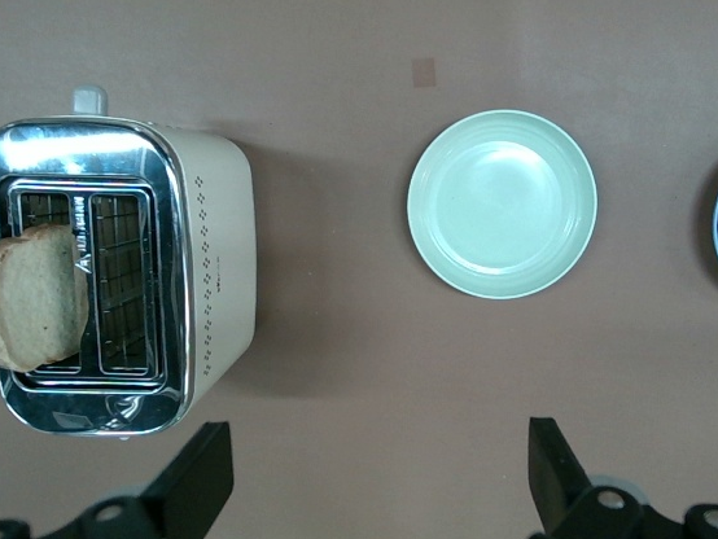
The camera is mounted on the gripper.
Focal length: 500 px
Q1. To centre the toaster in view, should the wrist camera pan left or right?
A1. Left.

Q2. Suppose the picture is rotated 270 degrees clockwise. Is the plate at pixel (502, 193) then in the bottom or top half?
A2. Top.

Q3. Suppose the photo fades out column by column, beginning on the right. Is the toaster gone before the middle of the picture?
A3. No.

